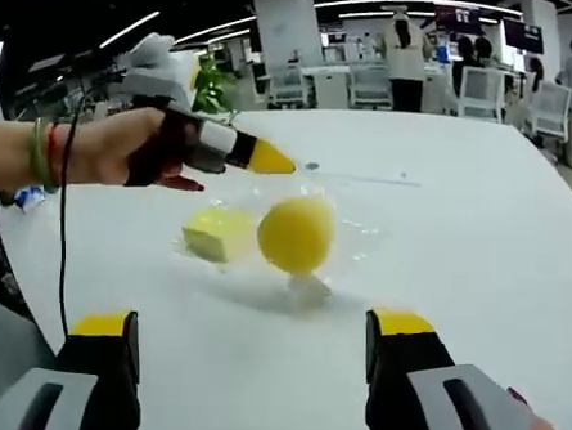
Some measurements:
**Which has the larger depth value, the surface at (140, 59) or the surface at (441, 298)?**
surface at (441, 298)

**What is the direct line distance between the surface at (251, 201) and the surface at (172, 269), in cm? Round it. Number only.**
21

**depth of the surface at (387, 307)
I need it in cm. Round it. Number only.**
28

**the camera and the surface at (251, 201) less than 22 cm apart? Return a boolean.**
False

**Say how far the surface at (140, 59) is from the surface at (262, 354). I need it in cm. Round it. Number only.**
32

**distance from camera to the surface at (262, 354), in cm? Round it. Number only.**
25

